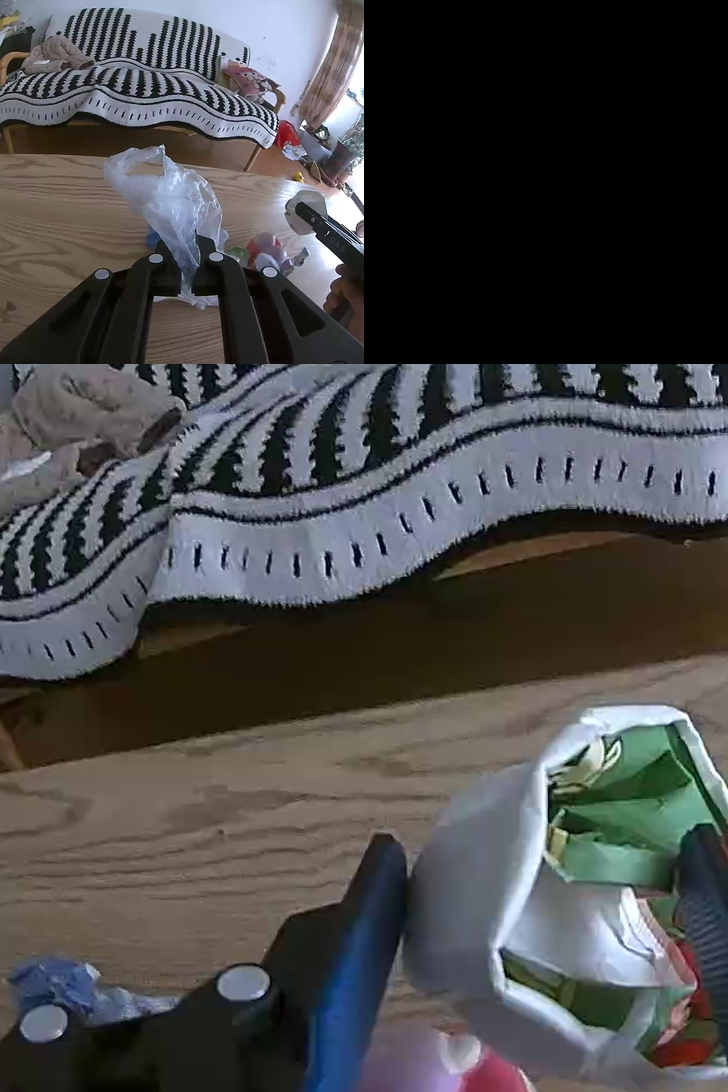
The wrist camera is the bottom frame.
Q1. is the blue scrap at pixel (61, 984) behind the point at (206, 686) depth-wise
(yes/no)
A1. No.

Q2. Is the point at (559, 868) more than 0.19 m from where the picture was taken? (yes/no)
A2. No.

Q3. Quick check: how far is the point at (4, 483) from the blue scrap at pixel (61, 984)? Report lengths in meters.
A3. 1.088

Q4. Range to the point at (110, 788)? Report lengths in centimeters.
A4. 38.1

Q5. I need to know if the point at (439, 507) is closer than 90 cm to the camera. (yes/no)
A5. Yes.

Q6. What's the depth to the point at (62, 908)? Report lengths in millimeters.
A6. 320

